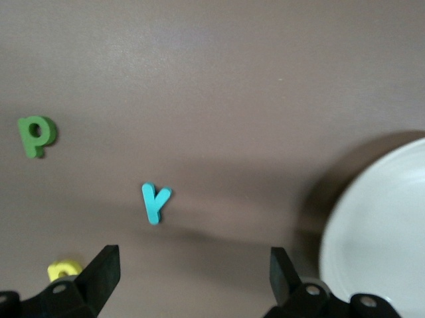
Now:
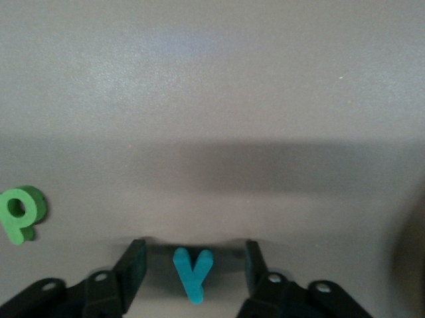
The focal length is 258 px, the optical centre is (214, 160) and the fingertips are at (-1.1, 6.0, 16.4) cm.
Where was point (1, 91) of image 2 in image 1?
[39, 44]
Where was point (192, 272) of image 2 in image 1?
[154, 200]
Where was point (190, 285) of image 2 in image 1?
[150, 209]
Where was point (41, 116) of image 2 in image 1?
[64, 68]
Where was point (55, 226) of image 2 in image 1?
[59, 150]
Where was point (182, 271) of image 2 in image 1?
[146, 197]
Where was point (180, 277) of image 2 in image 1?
[144, 200]
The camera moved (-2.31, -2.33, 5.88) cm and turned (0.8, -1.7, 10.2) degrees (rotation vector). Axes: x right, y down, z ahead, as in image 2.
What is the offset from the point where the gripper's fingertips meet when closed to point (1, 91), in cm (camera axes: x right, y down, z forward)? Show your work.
Match in image 1: (39, 44)
Lens distortion: small
Corrected for the turn = (39, 44) rotated by (-0.8, 1.7, -10.2) degrees = (34, 82)
Shift in x = 34 - 1 = 33 px
Pixels from centre = 34 - 214 = -180 px
Depth = (focal length × move right - pixels from centre × move ahead) / shift = (258 × (-2.31) - (-180) × 5.88) / 33 = (-595.98 - (-1058.4)) / 33 = 462.42 / 33 = 14.0 cm
Right of the camera ≈ -11.7 cm
Down from the camera ≈ -3.8 cm
From the fingertips = (right, down, depth) - fingertips = (-11.7, -3.8, 14.0) - (-1.1, 6.0, 16.4) = (-10.6, -9.8, -2.4) cm
Between the fingers? no
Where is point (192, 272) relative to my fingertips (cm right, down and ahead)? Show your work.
Match in image 1: (154, 200)
Lens distortion: small
Corrected for the turn = (154, 200) rotated by (-0.8, 1.7, -10.2) degrees = (170, 213)
Shift in y = 213 - 272 = -59 px
Pixels from centre = 213 - 160 = 53 px
Depth = (focal length × move down - pixels from centre × move ahead) / shift = (258 × (-2.33) - 53 × 5.88) / (-59) = (-601.14 - 311.64) / (-59) = -912.78 / (-59) = 15.5 cm
Right of the camera = (x - centre x) × depth / focal length = (192 - 214) × 15.5 / 258 = -1.3 cm
Down from the camera = (y - centre y) × depth / focal length = (272 - 160) × 15.5 / 258 = 6.7 cm
From the fingertips = (right, down, depth) - fingertips = (-1.3, 6.7, 15.5) - (-1.1, 6.0, 16.4) = (-0.2, 0.7, -0.9) cm
Between the fingers? yes
